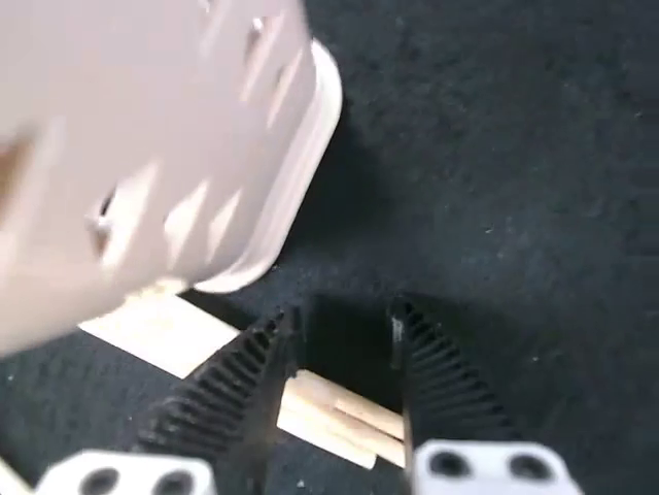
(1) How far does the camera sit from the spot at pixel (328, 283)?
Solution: That's 126 mm.
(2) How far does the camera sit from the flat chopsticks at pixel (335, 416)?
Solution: That's 125 mm.
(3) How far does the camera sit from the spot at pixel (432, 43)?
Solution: That's 119 mm.
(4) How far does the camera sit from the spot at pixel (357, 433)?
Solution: That's 124 mm.
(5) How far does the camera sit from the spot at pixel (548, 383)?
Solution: That's 124 mm.
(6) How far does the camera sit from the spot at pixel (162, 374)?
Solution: That's 131 mm.
